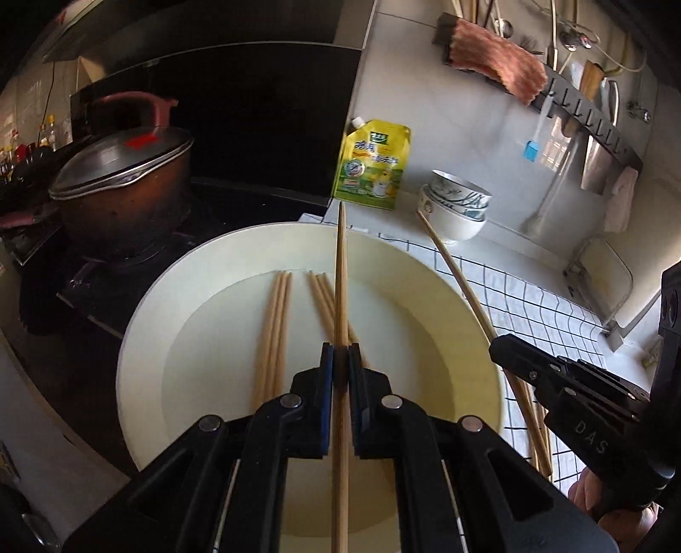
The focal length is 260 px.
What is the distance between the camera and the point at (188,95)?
Around 34.3cm.
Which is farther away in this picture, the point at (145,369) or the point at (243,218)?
The point at (243,218).
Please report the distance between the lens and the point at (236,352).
Around 20.8cm.
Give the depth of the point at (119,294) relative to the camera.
Around 21.1cm.
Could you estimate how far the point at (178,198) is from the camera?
Around 23.6cm.
